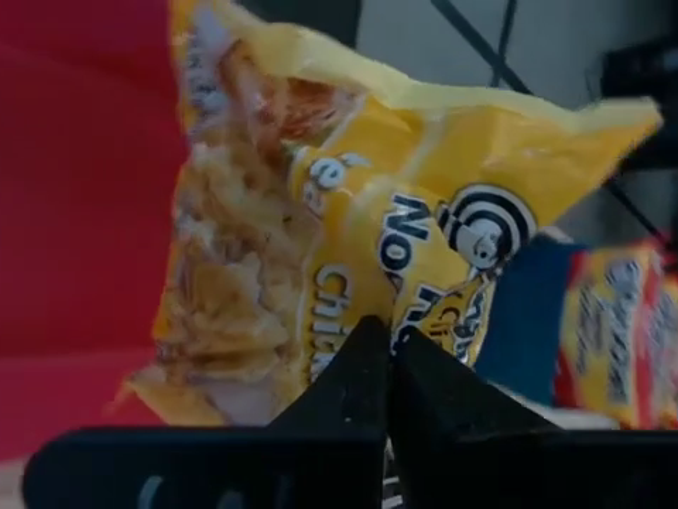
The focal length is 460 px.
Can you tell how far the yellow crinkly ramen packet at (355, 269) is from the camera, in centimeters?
10.0 centimeters.

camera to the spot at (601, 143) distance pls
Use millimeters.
95 millimeters.

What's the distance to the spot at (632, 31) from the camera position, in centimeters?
274.9 centimeters.

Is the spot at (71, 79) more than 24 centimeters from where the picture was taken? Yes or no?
No.

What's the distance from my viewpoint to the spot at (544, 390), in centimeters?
32.3 centimeters.

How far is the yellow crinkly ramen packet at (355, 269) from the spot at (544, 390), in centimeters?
28.2 centimeters.

